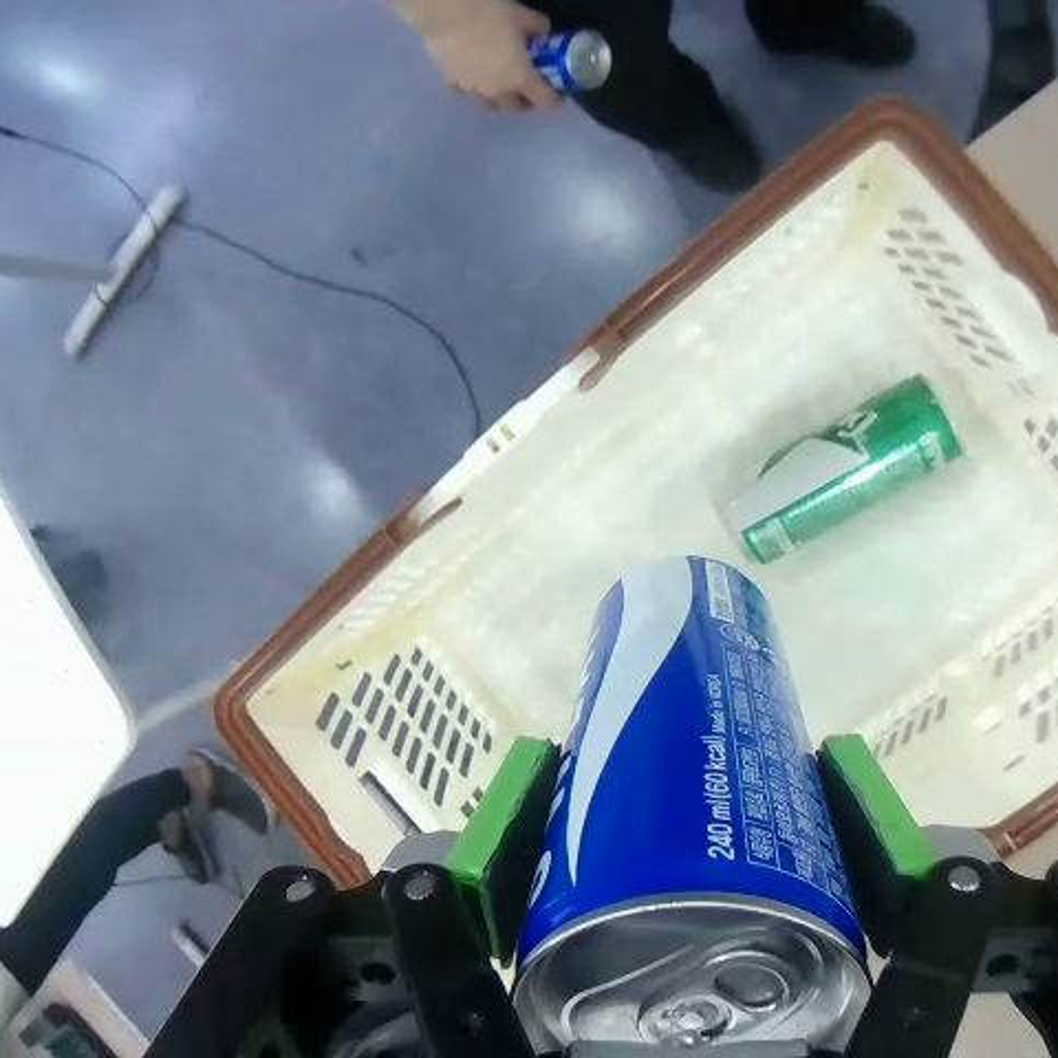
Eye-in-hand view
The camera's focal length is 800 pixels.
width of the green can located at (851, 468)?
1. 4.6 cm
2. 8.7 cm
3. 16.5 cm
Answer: 1. 4.6 cm
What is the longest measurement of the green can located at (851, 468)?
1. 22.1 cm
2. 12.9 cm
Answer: 2. 12.9 cm
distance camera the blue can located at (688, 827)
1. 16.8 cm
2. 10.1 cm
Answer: 2. 10.1 cm
